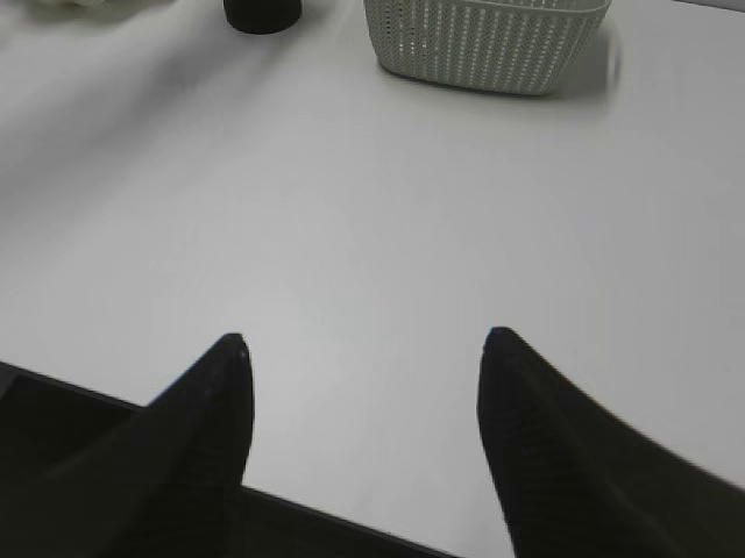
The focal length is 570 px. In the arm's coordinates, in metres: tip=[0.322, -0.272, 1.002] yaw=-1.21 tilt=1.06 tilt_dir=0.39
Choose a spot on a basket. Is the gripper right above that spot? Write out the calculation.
Basket: at (484, 41)
Where the gripper would land: (388, 556)
Offset right in the image ≈ 0.093 m
Offset up in the image ≈ 0.363 m
Image right, in the arm's axes = (cos(yaw), sin(yaw)) = (cos(-1.21), sin(-1.21)) = (0.353, -0.936)
Image up, in the arm's axes = (-sin(yaw), cos(yaw)) = (0.936, 0.353)
Move = offset right × image right + offset up × image up = 0.093 × (0.353, -0.936) + 0.363 × (0.936, 0.353) = (0.373, 0.041) m
Target = tip + move = (0.322, -0.272) + (0.373, 0.041) = (0.695, -0.231) m
Distance to move = √(0.373² + 0.041²) = 0.375 m
Lined up (within 0.02 m)? 0.375 ≥ 0.02, so no
